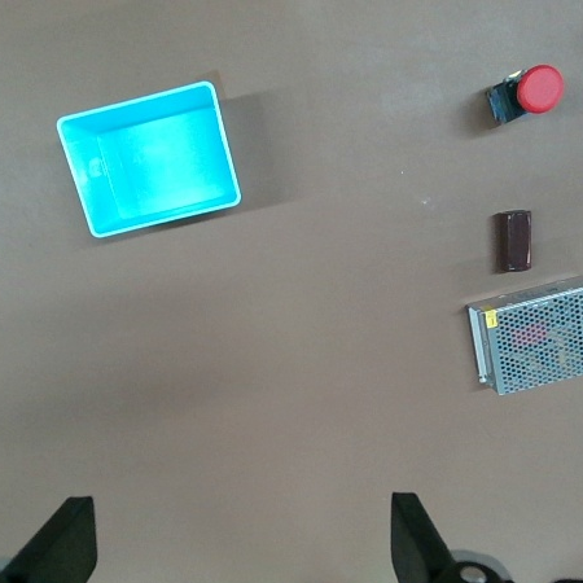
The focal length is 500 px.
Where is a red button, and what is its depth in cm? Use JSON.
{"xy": [539, 91], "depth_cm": 43.0}
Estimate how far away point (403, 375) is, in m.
0.575
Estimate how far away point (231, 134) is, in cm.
50.6
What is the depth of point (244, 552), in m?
0.638
